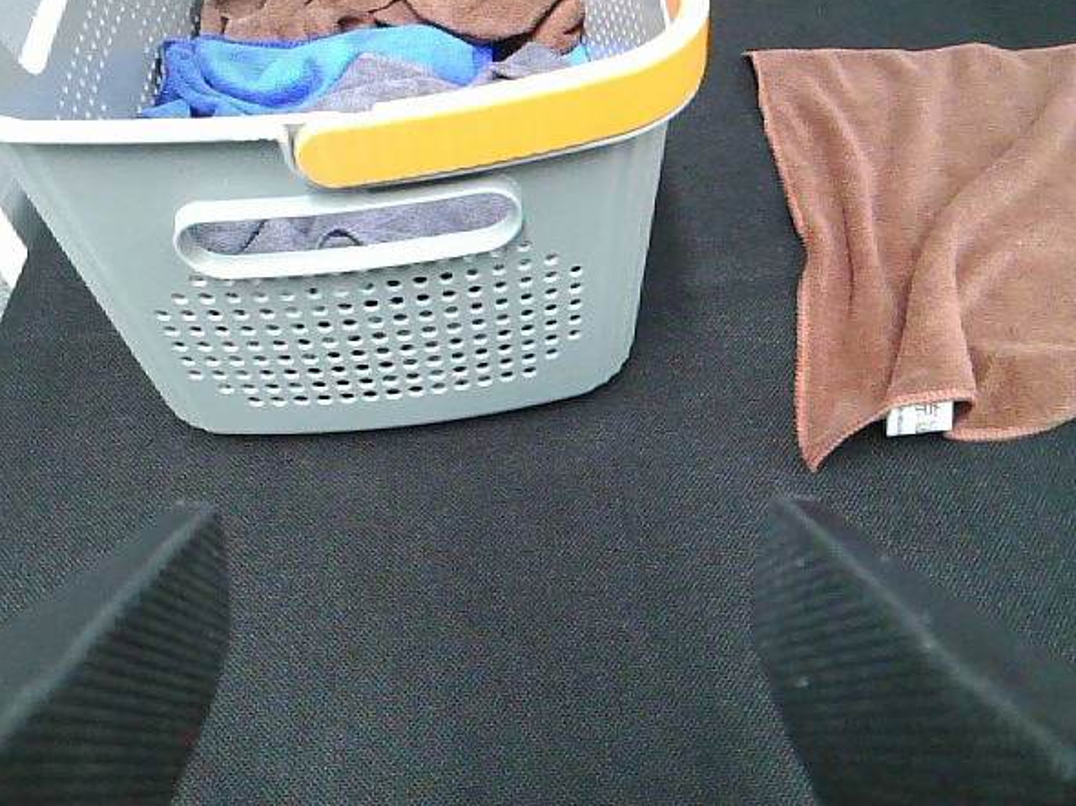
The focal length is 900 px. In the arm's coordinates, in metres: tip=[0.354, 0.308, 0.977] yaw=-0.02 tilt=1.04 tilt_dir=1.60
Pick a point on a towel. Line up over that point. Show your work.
Towel: at (949, 250)
Spot straight below the gripper: below the picture
Offset right in the picture ≈ 0.218 m
Offset up in the picture ≈ 0.262 m
Picture right, in the arm's axes = (cos(yaw), sin(yaw)) = (cos(-0.02), sin(-0.02)) = (1.000, -0.020)
Picture up, in the arm's axes = (-sin(yaw), cos(yaw)) = (0.020, 1.000)
Move = offset right × picture right + offset up × picture up = 0.218 × (1.000, -0.020) + 0.262 × (0.020, 1.000) = (0.223, 0.258) m
New position = tip + move = (0.354, 0.308) + (0.223, 0.258) = (0.577, 0.566) m
Length of the move = √(0.223² + 0.258²) = 0.341 m
Lined up to begin with (within 0.02 m)? 0.341 ≥ 0.02, so no
